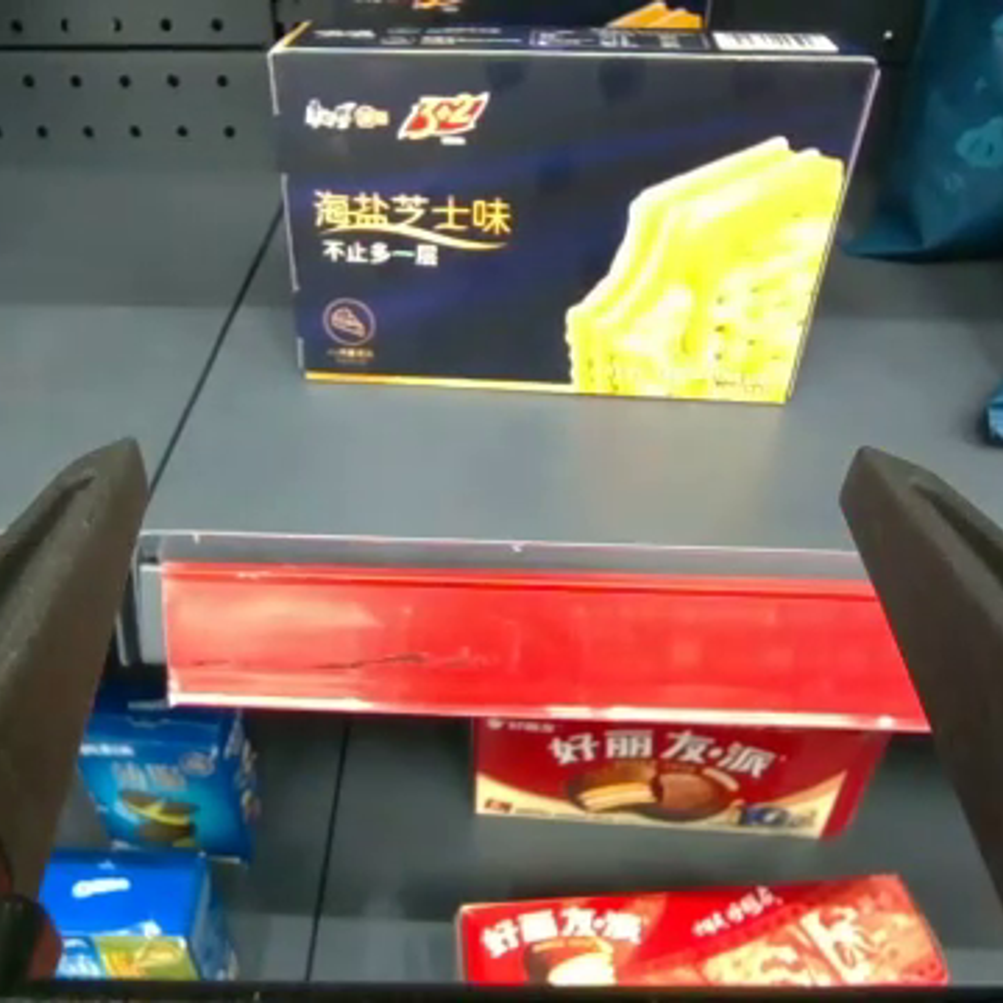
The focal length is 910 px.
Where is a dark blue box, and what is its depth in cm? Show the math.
Location: (566, 227)
Edges: (286, 204), (837, 220)
Size in the image = √((837 - 286)² + (220 - 204)²) = 551 px
True size ≈ 16.5 cm
Distance from the camera = focal length · true size / size in the image = 910 · 16.5 / 551 = 27.3 cm
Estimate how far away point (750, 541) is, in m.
0.248
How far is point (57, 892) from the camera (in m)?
0.465
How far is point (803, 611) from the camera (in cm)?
24.2
